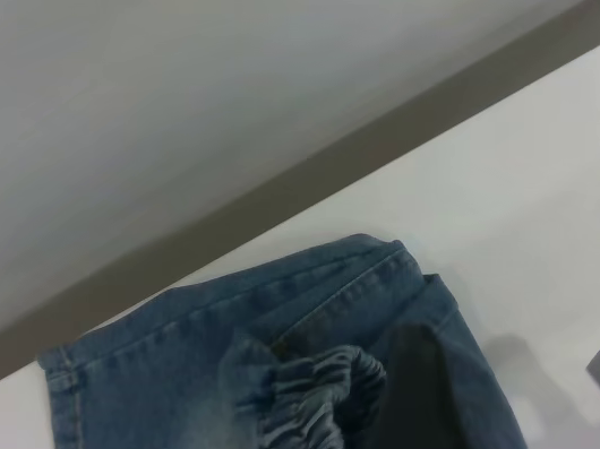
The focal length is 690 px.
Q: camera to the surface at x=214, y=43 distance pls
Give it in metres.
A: 0.410 m
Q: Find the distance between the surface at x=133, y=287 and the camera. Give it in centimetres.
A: 50.8 cm
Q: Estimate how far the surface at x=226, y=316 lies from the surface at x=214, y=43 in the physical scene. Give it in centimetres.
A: 17.1 cm
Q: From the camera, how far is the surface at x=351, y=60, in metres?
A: 0.472 m
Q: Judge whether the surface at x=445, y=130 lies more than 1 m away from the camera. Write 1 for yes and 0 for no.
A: 0
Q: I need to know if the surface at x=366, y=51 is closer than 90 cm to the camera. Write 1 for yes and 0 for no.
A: 1
